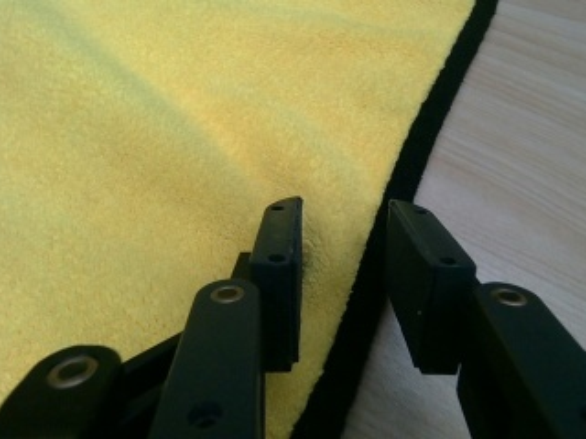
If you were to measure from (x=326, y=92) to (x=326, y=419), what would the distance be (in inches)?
4.21

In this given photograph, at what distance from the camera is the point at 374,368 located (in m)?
0.092

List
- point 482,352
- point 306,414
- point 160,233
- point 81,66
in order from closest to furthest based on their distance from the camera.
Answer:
point 482,352
point 306,414
point 160,233
point 81,66

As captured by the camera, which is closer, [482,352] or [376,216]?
[482,352]

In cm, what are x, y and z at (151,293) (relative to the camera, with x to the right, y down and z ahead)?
(-3.5, 1.8, 10.0)

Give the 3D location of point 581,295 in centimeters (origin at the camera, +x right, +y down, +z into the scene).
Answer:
(8.6, 2.3, 11.3)

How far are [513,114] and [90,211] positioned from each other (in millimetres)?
148

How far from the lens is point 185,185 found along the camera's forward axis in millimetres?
116

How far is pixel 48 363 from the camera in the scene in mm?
59

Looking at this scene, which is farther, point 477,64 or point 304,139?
point 477,64

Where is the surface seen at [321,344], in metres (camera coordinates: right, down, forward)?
(0.007, 0.030, 0.095)

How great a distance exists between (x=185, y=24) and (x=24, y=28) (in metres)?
0.058

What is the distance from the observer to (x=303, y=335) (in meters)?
0.096

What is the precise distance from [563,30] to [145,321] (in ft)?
0.669

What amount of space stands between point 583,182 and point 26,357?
17.2 cm

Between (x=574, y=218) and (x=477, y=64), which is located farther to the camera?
(x=477, y=64)

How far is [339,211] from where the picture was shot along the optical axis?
0.111m

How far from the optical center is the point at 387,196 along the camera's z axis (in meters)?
0.115

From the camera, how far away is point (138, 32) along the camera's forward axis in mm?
163

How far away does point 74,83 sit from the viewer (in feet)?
0.455

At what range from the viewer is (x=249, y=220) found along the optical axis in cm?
11.0

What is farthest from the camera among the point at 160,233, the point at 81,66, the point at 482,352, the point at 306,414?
the point at 81,66

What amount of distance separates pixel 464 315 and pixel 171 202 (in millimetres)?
82
